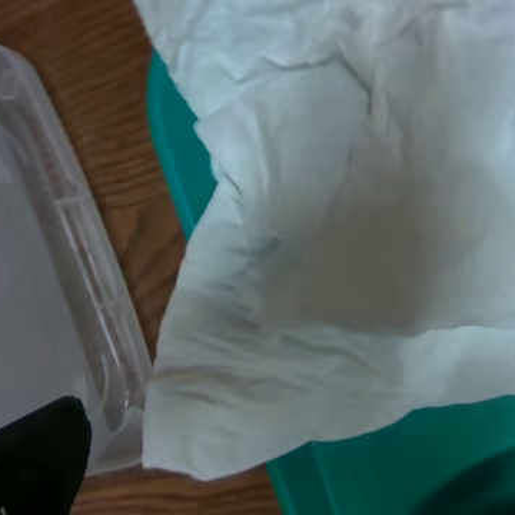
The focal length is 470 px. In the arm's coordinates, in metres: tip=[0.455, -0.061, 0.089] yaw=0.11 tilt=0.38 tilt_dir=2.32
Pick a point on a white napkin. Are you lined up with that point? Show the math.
White napkin: pixel (421, 326)
Going straight down, the gripper lands at: (364, 312)
Error right in the image ≈ 0.021 m
Error up in the image ≈ 0.003 m
Image right, in the arm's axes = (cos(yaw), sin(yaw)) = (cos(0.11), sin(0.11)) = (0.994, 0.110)
Image up, in the arm's axes = (-sin(yaw), cos(yaw)) = (-0.110, 0.994)
Move = error right × image right + error up × image up = 0.021 × (0.994, 0.110) + 0.003 × (-0.110, 0.994) = (0.021, 0.005) m
Target = tip + move = (0.455, -0.061) + (0.021, 0.005) = (0.476, -0.056) m
Length of the move = √(0.021² + 0.005²) = 0.022 m
Lined up (within 0.02 m)? 0.022 ≥ 0.02, so no
